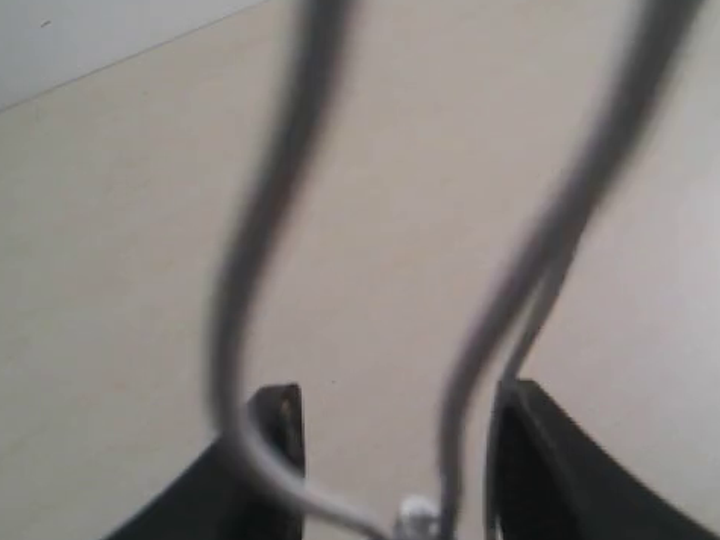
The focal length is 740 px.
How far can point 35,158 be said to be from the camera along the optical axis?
0.428 meters

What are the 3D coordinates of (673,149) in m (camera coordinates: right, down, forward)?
(0.192, -0.074, 0.449)

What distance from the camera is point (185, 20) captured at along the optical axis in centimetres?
49.4

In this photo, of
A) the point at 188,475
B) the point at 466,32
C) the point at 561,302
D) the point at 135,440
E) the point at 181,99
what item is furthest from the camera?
the point at 466,32

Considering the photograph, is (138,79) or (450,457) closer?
(450,457)

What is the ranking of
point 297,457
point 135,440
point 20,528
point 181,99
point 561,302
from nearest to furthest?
point 297,457 → point 20,528 → point 135,440 → point 561,302 → point 181,99

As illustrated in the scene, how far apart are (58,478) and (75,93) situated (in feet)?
0.813

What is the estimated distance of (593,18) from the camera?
1.740ft

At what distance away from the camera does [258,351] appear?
35.5 centimetres

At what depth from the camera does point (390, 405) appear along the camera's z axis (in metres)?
0.340

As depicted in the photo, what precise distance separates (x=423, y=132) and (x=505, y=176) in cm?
5.8

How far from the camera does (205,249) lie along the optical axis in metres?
0.391

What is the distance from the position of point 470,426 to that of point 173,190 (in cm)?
20.7

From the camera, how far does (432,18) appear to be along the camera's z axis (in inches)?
20.58

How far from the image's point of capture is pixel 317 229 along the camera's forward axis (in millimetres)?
401

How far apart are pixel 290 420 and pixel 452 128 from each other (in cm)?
37.2

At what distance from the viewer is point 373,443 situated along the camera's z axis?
1.078ft

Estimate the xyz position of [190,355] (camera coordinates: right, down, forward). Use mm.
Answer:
(-79, 40, 353)

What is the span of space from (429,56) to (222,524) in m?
0.455

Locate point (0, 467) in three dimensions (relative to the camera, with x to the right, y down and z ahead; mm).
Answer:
(-147, 81, 319)

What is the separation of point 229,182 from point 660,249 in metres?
0.240

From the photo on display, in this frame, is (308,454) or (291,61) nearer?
(308,454)

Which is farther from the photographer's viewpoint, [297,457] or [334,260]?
[334,260]
